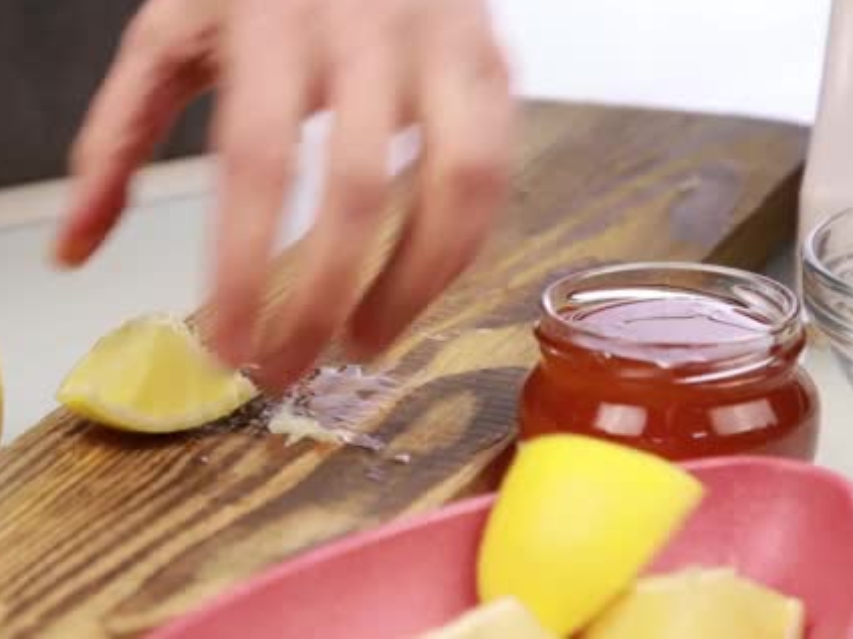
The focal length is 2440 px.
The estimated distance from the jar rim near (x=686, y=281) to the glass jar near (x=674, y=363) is 2.0 in.
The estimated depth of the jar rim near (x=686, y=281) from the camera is 23.2 in.
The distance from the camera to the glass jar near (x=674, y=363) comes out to 21.4 in.
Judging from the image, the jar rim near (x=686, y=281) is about 2.4 in long.
